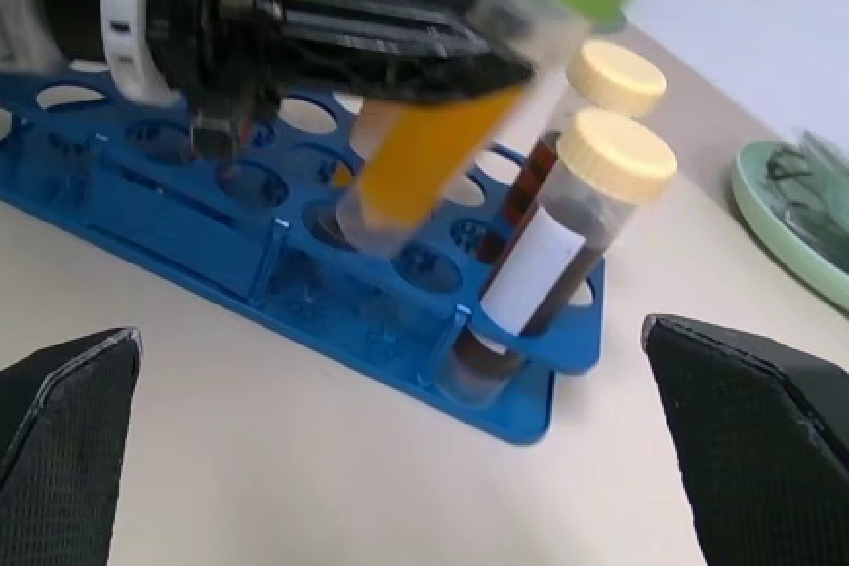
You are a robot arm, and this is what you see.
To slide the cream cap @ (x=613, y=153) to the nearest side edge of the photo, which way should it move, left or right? Right.
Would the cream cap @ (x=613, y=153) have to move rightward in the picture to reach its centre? No.
